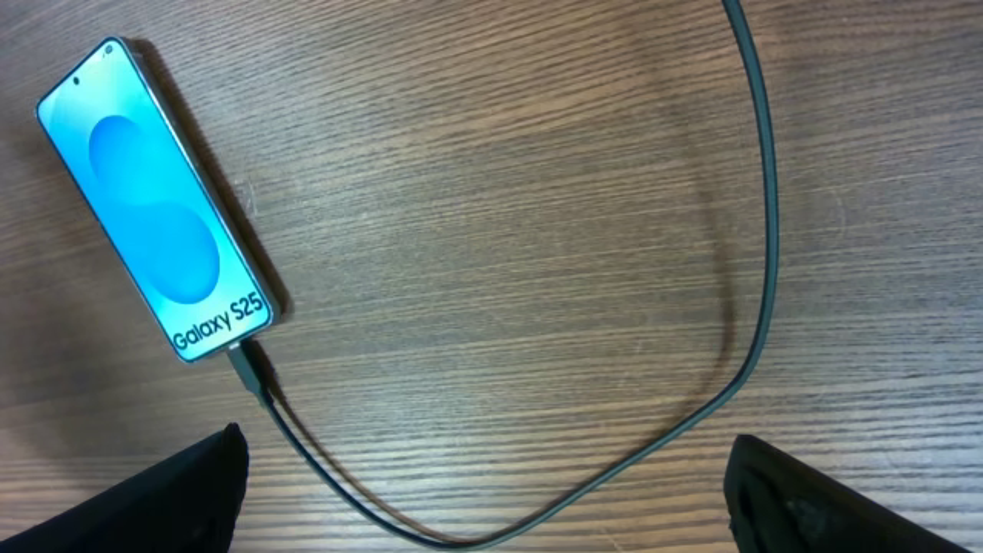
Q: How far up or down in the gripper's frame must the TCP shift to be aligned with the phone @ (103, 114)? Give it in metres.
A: 0.044 up
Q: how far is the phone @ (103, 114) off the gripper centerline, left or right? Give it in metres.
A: 0.180 to the left
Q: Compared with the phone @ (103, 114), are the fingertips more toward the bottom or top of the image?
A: Bottom.
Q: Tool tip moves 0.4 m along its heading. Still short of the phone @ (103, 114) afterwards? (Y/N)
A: N.
